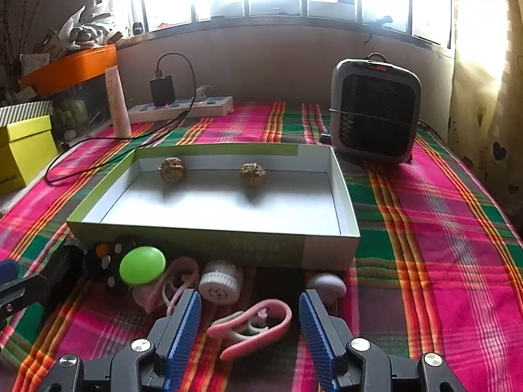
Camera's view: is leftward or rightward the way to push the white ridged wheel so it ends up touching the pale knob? rightward
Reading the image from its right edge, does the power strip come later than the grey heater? yes
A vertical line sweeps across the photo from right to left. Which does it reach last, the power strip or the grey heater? the power strip
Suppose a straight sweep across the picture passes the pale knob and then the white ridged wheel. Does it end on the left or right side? left
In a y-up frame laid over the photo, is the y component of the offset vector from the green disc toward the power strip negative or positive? positive
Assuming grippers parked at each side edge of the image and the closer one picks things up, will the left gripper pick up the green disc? yes
